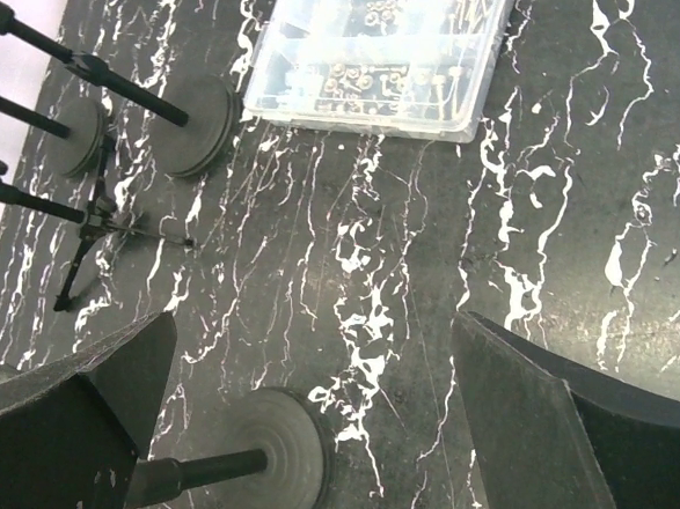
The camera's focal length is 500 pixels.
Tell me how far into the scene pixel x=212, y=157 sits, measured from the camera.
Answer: 49.1 cm.
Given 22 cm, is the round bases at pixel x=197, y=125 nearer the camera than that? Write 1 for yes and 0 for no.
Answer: 0
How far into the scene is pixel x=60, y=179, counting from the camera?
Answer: 63.4 cm.
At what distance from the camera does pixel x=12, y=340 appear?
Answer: 61.2 cm.
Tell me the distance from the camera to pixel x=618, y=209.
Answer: 31.8 cm.
